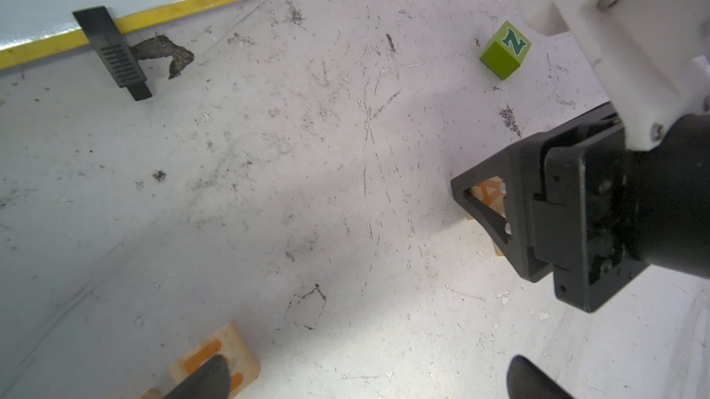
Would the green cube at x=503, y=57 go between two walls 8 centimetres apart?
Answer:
yep
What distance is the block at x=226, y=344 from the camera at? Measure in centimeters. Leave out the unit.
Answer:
13.8
